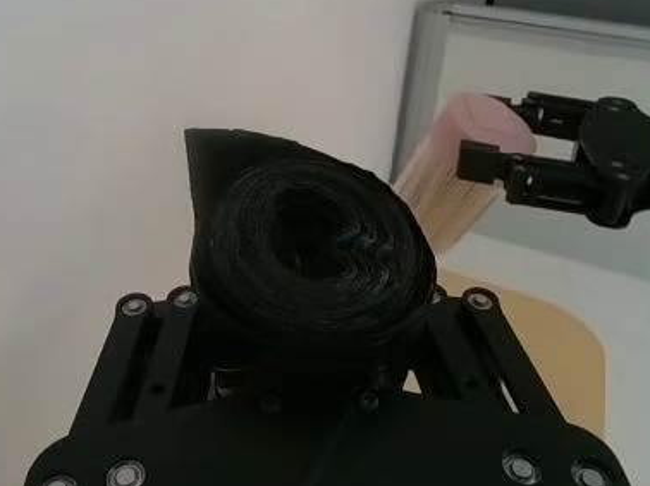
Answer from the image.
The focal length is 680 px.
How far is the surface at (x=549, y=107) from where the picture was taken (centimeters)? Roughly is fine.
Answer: It's roughly 36 cm from the lens.
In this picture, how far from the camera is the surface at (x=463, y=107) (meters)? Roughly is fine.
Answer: Looks like 0.35 m.
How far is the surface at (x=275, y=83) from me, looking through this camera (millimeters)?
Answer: Roughly 469 mm from the viewpoint.
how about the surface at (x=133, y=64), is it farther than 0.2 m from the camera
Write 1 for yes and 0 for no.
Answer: 1
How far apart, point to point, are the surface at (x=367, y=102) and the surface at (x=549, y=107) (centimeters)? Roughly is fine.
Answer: Estimated: 36 cm.
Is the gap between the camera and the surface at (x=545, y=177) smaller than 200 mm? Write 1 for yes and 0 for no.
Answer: 0
